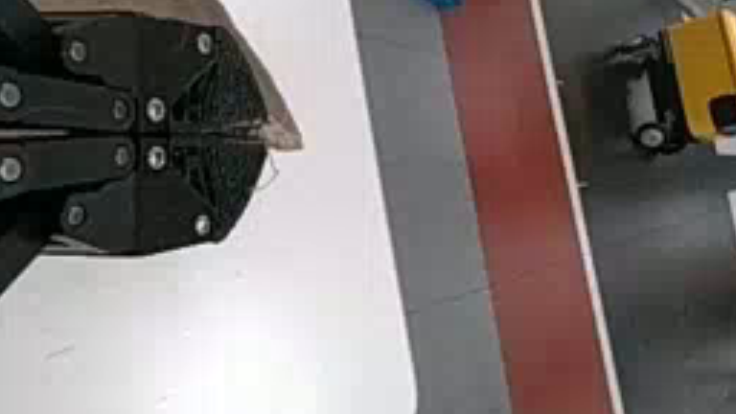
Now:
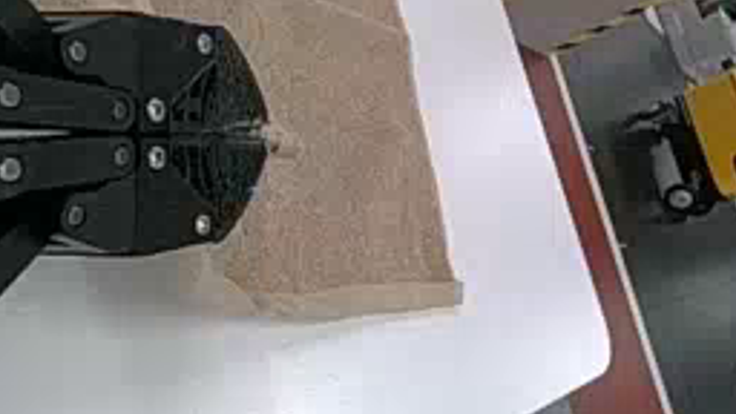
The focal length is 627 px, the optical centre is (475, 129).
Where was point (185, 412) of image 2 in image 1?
out of view
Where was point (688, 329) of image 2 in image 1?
[641, 266]
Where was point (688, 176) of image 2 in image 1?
[662, 115]
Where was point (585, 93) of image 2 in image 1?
[561, 23]
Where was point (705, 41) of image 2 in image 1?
out of view
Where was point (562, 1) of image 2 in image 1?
out of view
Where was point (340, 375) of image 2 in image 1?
out of view
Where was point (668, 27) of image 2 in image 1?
out of view
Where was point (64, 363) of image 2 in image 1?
out of view
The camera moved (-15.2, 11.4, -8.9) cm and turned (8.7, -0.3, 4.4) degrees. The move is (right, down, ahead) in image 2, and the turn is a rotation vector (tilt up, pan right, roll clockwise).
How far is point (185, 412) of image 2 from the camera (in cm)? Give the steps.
Match in image 1: out of view, so can't triangulate
Estimated depth ≈ 24.9 cm
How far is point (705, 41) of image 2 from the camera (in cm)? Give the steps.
Match in image 1: out of view, so can't triangulate
Estimated depth ≈ 670.9 cm
